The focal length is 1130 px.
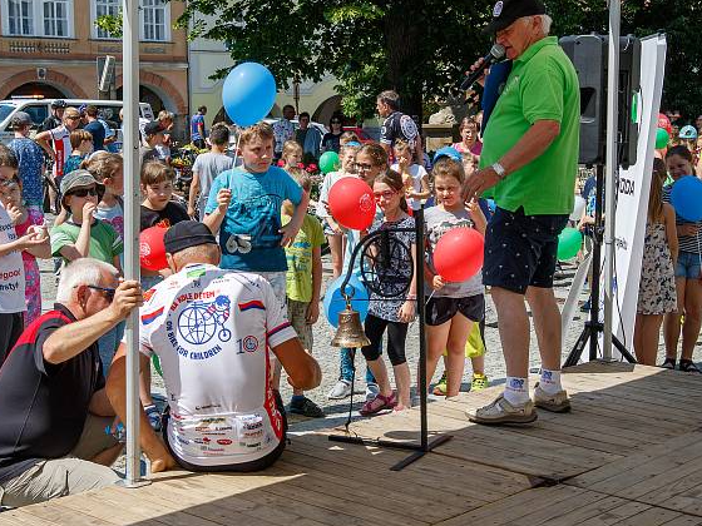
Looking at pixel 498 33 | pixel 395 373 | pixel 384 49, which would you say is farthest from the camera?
pixel 384 49

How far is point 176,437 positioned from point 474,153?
8931 mm

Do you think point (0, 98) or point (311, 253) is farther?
point (0, 98)

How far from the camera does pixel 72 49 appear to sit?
44083mm

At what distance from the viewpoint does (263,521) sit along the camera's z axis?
416cm

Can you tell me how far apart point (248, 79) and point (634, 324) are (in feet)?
10.8

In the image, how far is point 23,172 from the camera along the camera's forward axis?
11.7 m

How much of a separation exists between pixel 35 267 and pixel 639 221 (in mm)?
4112

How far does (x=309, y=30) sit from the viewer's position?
77.1ft

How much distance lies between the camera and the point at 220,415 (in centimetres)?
460

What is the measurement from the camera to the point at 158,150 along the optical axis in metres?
14.6

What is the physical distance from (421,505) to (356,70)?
21075 mm

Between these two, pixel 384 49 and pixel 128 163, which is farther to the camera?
pixel 384 49

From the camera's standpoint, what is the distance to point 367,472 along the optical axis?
4.79m

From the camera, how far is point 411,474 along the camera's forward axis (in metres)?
4.77

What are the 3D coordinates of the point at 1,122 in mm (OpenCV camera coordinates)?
(-8195, -3312, 26568)

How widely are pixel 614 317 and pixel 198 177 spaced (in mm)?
5033

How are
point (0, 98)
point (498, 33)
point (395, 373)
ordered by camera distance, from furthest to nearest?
1. point (0, 98)
2. point (395, 373)
3. point (498, 33)

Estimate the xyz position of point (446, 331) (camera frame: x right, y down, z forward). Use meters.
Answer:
(0.62, 0.44, 7.24)

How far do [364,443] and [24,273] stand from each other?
8.70 ft

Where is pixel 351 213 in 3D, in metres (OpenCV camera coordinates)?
(0.00, -0.33, 7.45)

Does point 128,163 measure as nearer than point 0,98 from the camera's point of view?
Yes

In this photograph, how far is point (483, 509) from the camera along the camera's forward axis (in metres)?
4.35
